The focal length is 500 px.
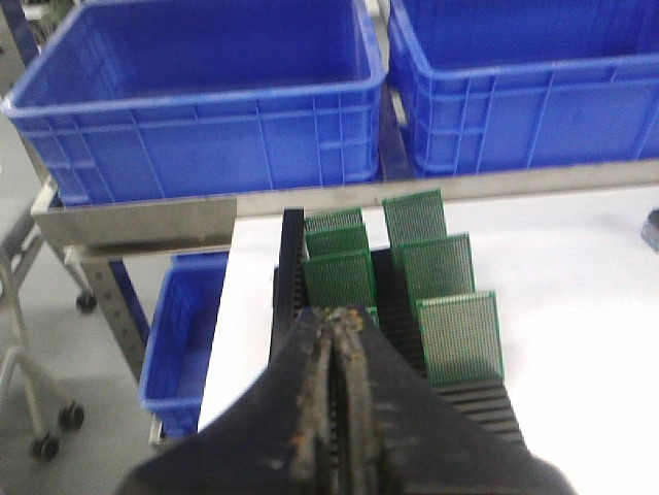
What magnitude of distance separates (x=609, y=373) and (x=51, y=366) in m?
1.53

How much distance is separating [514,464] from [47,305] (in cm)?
193.7

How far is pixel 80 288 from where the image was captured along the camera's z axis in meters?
1.65

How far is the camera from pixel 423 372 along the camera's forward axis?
41.5cm

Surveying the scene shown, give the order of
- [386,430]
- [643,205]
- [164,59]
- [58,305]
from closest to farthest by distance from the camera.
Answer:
1. [386,430]
2. [643,205]
3. [164,59]
4. [58,305]

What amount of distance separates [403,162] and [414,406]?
0.61 metres

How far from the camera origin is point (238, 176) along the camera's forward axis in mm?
641

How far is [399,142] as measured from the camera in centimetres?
70.4

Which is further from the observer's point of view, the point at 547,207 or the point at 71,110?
the point at 547,207

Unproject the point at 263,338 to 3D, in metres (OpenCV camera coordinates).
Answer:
(-0.067, 0.113, 0.500)

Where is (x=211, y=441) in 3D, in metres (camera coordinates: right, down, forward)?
(-0.014, 0.026, 0.061)

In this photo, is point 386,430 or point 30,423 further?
point 30,423

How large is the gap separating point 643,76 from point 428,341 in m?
0.41

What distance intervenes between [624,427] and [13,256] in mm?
1312

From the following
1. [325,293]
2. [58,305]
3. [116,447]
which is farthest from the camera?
[58,305]

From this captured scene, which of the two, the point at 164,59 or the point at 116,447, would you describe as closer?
the point at 164,59

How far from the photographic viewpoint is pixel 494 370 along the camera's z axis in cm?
40.3

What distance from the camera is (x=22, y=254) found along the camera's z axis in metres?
1.29

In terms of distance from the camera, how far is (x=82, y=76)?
0.73 meters

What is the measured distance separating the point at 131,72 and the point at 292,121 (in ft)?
1.35

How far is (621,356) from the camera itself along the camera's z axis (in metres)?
0.45

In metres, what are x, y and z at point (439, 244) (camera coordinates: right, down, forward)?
(0.096, 0.018, 0.445)

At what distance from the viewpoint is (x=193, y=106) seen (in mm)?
560
